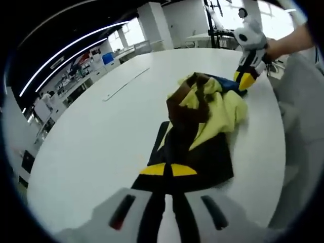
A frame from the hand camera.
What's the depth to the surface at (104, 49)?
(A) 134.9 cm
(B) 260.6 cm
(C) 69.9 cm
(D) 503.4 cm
(D) 503.4 cm
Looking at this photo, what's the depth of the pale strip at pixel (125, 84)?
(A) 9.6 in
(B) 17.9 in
(B) 17.9 in
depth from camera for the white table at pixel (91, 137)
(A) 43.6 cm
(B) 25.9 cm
(B) 25.9 cm
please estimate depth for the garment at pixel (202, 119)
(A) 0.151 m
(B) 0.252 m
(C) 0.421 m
(A) 0.151 m
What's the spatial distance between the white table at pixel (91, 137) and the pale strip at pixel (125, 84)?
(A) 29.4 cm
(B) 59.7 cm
(A) 29.4 cm
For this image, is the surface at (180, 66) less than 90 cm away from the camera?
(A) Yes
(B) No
(A) Yes
